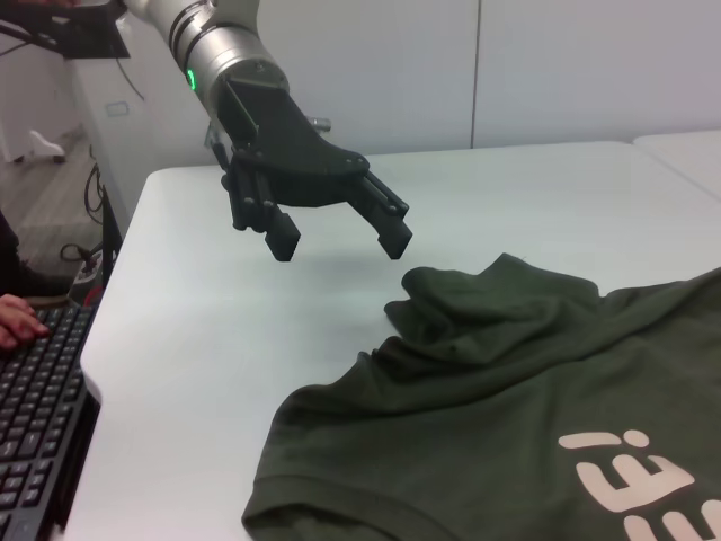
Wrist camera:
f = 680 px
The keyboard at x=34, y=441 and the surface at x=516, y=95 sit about 65.5 cm from each other.
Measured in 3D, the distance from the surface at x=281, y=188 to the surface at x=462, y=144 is 49.3 cm.
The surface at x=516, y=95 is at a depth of 84.1 cm.
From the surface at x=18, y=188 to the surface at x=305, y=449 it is 258.0 cm.
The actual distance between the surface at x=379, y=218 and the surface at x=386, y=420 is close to 12.7 cm.
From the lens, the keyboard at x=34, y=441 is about 66.5 cm away.
